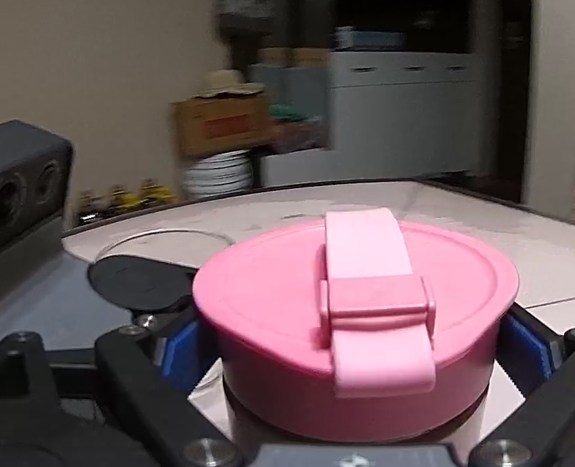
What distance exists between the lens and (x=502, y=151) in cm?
299.1

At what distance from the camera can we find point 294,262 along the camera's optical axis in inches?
5.63

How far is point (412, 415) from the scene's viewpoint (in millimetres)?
107

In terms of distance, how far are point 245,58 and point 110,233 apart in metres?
2.090

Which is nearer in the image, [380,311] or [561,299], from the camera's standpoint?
[380,311]

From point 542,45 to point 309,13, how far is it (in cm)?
141.3

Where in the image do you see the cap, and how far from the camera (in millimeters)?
(354, 307), 105 millimeters

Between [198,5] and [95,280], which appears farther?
[198,5]

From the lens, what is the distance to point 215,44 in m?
2.354

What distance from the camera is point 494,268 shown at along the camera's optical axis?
0.432 ft

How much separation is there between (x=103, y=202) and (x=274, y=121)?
0.881 meters

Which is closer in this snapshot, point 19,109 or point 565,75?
point 565,75

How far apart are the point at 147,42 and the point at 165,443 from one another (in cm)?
238.1

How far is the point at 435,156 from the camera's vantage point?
9.318 ft

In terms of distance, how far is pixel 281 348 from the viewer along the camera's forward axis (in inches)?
4.35

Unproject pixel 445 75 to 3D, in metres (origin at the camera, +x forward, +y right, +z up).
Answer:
(2.724, 0.904, 0.914)

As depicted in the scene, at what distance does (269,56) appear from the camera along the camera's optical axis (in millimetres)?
2575

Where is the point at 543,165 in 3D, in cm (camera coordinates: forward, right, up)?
(133.2, 74.4, 19.1)
